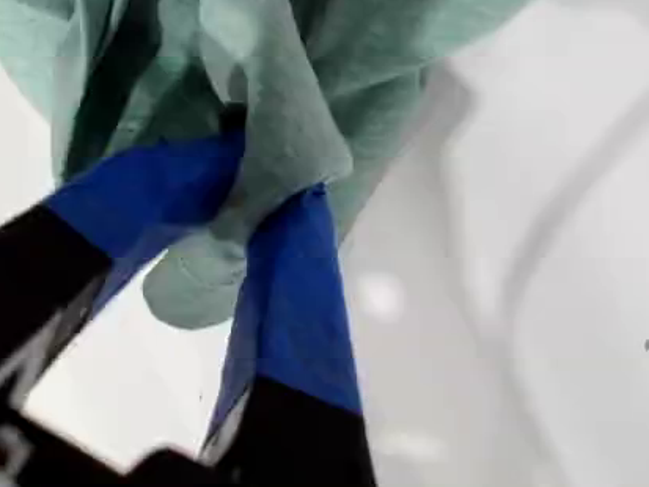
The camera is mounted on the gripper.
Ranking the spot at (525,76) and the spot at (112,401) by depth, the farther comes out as the spot at (112,401).
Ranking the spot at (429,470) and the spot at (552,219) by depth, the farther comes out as the spot at (429,470).
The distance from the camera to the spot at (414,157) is 0.23 m.
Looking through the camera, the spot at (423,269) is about 0.24 m away.
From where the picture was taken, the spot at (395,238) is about 0.24 m away.
